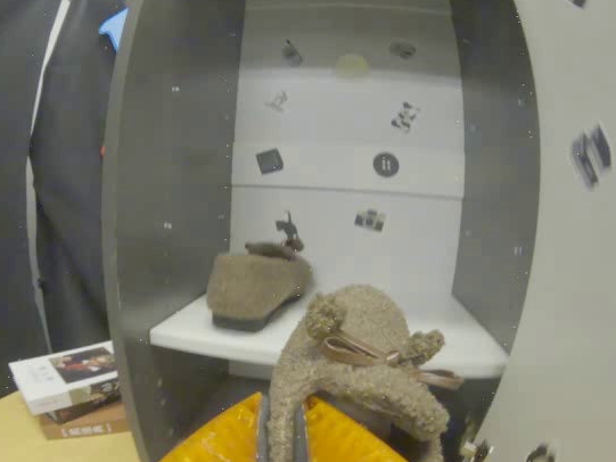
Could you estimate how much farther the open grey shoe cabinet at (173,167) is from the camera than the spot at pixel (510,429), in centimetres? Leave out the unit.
16.4
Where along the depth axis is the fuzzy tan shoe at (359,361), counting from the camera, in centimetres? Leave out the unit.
14.7
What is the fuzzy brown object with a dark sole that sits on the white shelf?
It is a fuzzy shoe or slipper.
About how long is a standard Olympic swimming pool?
A standard Olympic swimming pool is 50 metres long.
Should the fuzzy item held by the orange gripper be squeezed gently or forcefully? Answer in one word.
Gently
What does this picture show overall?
An orange gripper holds a fuzzy tan item with ribbon bows in front of an open grey cabinet, where a fuzzy brown shoe sits on a white shelf and stickers decorate the back panel.
